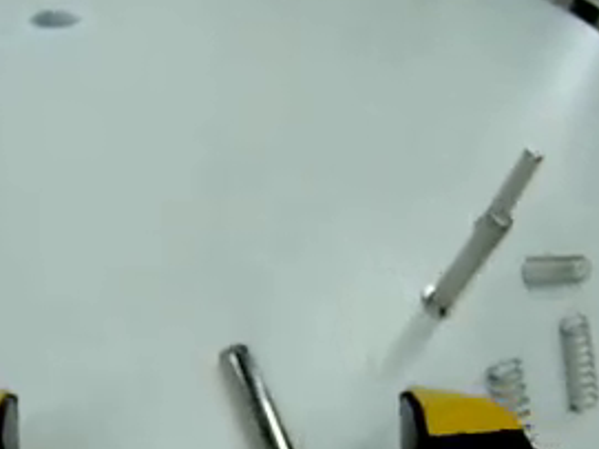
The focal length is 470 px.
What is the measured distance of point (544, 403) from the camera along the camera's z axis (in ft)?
0.62

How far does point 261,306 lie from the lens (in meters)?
0.19

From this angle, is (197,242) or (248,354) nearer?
(248,354)

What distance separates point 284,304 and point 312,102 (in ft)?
0.56

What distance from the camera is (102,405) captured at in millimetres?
138

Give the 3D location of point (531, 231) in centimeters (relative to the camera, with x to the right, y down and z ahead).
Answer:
(15.4, 0.7, 28.3)

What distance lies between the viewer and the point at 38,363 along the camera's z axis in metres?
0.14

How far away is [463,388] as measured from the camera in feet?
0.61

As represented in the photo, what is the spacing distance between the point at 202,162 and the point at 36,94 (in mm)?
115

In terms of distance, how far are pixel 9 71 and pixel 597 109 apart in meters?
0.68

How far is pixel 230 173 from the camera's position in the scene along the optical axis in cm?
23.9

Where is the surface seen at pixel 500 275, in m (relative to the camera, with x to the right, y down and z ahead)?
(0.113, 0.029, 0.244)

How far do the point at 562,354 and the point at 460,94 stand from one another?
0.27 m

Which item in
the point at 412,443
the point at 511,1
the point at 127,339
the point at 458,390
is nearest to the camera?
the point at 412,443

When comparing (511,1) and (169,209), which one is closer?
(169,209)

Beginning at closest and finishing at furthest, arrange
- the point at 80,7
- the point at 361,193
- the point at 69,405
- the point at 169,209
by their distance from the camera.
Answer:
the point at 69,405, the point at 169,209, the point at 361,193, the point at 80,7

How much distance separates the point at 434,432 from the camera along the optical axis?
10.0 cm

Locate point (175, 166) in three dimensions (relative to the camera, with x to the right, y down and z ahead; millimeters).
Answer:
(-62, -29, 231)

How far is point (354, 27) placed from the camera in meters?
0.46

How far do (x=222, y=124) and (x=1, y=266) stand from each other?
152 millimetres

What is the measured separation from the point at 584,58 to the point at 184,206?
90.6cm

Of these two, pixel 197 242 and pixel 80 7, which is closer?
pixel 197 242

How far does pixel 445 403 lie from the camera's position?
0.366 ft
